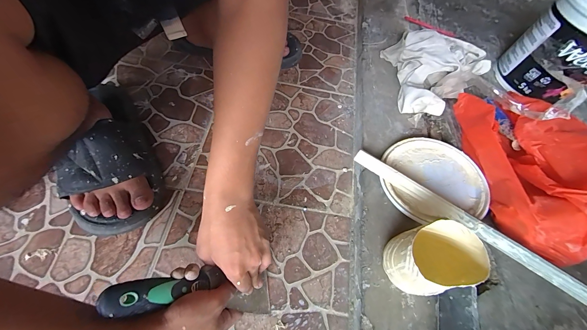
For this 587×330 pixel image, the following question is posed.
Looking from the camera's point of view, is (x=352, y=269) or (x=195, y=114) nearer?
(x=352, y=269)

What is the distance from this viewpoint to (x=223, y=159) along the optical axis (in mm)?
280

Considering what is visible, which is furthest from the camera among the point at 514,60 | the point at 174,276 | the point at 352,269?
the point at 514,60

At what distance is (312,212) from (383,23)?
591 millimetres

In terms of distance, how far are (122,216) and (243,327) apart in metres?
0.233

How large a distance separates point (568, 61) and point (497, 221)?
0.376m

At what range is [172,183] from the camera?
0.438m

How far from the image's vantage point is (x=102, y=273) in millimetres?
358

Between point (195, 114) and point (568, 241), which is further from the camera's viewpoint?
point (195, 114)

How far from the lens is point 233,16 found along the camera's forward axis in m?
0.269

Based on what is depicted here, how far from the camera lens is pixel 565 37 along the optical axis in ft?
1.566

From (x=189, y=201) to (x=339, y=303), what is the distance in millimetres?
283

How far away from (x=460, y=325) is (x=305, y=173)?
0.308m

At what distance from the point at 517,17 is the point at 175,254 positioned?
3.671 feet

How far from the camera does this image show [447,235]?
1.107ft

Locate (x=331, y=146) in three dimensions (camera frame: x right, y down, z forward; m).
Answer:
(0.078, -0.038, 0.518)

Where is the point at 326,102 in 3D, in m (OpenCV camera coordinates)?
(0.074, -0.142, 0.578)

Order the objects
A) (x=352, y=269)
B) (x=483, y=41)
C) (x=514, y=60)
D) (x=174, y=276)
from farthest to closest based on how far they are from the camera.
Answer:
(x=483, y=41) → (x=514, y=60) → (x=352, y=269) → (x=174, y=276)

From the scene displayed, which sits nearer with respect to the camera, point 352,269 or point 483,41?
point 352,269

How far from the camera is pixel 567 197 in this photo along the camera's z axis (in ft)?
1.184

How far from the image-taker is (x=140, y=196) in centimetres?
37.5

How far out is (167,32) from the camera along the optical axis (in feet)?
1.042

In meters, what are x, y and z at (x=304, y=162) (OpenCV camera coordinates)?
(0.022, -0.006, 0.489)
